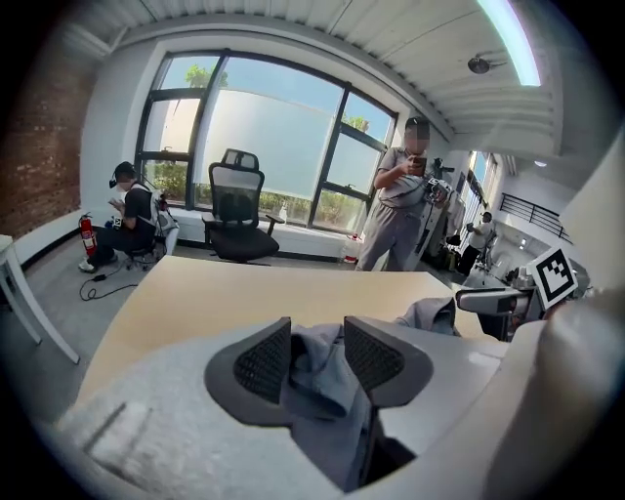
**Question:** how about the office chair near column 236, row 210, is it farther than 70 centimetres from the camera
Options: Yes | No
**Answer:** Yes

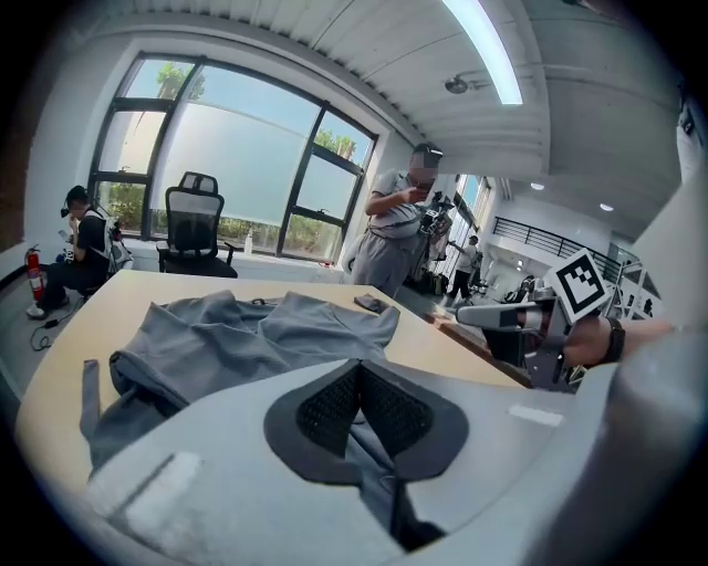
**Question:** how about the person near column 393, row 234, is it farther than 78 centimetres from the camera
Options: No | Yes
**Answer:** Yes

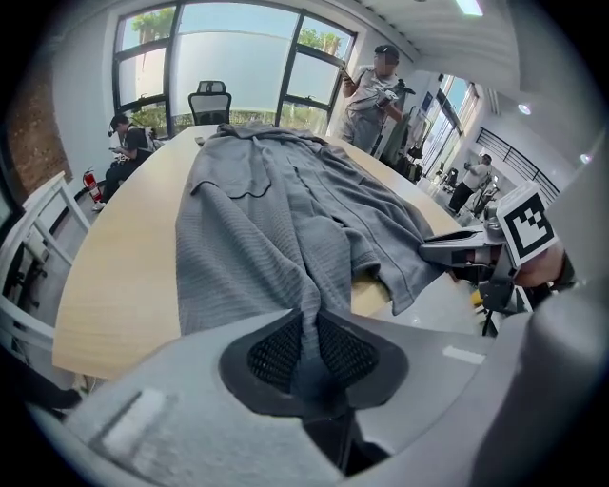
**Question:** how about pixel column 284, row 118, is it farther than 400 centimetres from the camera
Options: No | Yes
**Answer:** No

